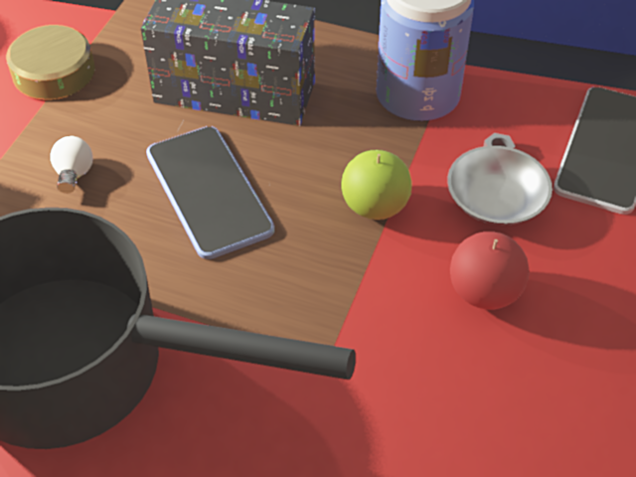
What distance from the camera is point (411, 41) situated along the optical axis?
920 millimetres

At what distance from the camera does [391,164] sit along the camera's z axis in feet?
2.909

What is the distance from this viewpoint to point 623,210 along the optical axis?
92.0cm

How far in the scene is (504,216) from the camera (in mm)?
919

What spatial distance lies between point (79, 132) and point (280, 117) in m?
0.202

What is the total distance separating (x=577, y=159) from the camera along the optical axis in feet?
3.145

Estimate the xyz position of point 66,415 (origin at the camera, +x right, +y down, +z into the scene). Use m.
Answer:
(-0.188, 0.132, 0.740)

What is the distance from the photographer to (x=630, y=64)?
217.2 cm

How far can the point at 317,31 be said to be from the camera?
42.94 inches

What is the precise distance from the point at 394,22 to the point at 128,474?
464mm

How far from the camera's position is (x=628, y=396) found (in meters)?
0.805

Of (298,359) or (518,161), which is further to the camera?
(518,161)

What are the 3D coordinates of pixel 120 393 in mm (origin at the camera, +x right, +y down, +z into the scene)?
(-151, 119, 763)

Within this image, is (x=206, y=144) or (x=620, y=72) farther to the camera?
(x=620, y=72)

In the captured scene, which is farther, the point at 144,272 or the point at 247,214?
the point at 247,214

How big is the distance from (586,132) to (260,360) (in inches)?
17.95

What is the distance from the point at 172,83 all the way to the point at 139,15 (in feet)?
0.524

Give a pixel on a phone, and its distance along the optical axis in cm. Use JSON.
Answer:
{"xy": [602, 153], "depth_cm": 96.4}
